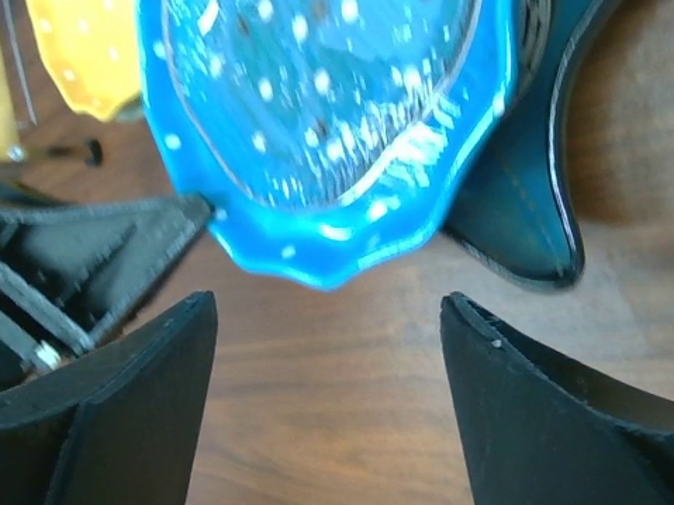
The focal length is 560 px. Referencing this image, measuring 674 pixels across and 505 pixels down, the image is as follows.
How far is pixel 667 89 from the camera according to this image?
18.3cm

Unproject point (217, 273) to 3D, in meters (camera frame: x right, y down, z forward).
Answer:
(-0.080, 0.014, 0.372)

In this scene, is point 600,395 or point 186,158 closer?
point 600,395

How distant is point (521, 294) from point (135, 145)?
0.305 m

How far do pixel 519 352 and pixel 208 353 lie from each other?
7.9 cm

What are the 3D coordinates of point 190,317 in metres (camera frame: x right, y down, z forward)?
(-0.033, 0.015, 0.125)

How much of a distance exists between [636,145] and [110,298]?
0.224 metres

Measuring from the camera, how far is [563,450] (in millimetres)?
73

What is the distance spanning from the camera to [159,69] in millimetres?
264

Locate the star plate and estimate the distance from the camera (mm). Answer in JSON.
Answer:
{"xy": [545, 101], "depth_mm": 173}

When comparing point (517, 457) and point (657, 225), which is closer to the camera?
point (517, 457)

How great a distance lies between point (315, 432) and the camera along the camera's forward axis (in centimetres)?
33.6

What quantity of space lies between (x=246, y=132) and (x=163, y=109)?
54mm

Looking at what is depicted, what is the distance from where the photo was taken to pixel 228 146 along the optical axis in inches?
9.96

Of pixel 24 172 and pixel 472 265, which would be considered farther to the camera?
pixel 24 172

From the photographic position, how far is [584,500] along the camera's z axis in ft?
0.219

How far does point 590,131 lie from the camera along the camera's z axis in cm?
20.2

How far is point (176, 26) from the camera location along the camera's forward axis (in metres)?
0.254
